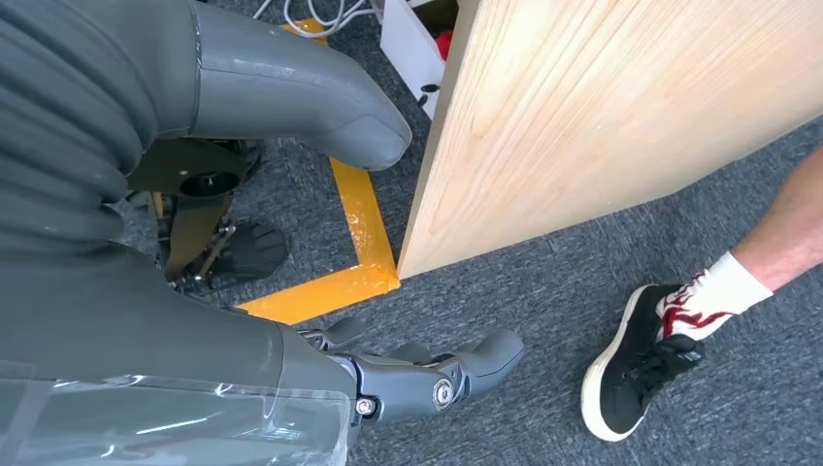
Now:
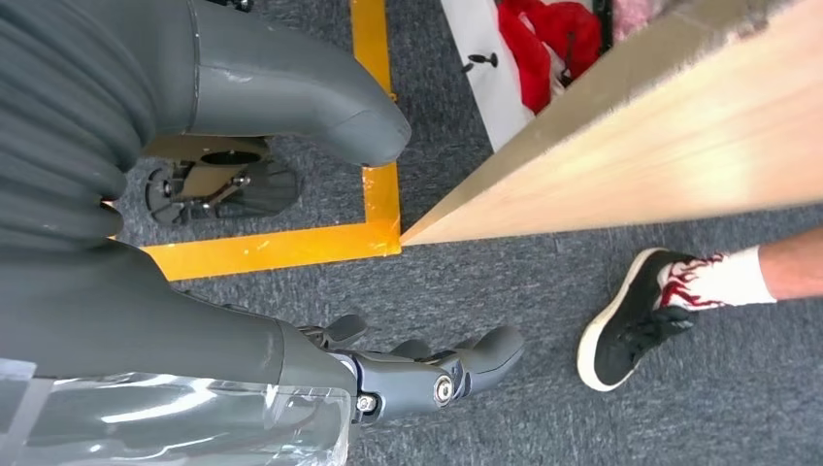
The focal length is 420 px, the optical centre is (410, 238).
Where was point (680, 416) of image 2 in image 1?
[731, 392]
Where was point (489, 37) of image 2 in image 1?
[436, 69]
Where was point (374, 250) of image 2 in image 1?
[373, 290]
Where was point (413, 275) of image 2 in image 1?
[418, 306]
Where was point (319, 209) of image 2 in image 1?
[311, 261]
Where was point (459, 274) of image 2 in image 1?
[463, 295]
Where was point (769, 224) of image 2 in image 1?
[746, 182]
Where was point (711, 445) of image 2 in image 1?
[775, 416]
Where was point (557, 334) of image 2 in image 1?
[578, 333]
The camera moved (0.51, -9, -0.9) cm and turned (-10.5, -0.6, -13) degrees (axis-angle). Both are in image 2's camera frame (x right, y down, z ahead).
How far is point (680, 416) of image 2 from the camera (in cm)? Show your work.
Same point in image 1: (731, 392)
Lens distortion: small
Corrected for the turn = (731, 392) rotated by (10.5, 0.6, 13) degrees = (686, 374)
Shift in y = 374 - 416 = -42 px
Pixels from centre = 374 - 238 = 136 px
Depth = (focal length * move down - pixels from centre * move ahead) / shift = (420 * (-9) - 136 * (-0.9)) / (-42) = (-3780 - (-122.4)) / (-42) = -3657.6 / (-42) = 87.1 cm
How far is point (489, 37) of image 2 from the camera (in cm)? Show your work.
Same point in image 1: (436, 69)
Lens distortion: small
Corrected for the turn = (436, 69) rotated by (10.5, 0.6, 13) degrees = (493, -16)
Shift in y = -16 - 37 = -53 px
Pixels from centre = -16 - 238 = -254 px
Depth = (focal length * move down - pixels from centre * move ahead) / shift = (420 * (-9) - (-254) * (-0.9)) / (-53) = (-3780 - 228.6) / (-53) = -4008.6 / (-53) = 75.6 cm
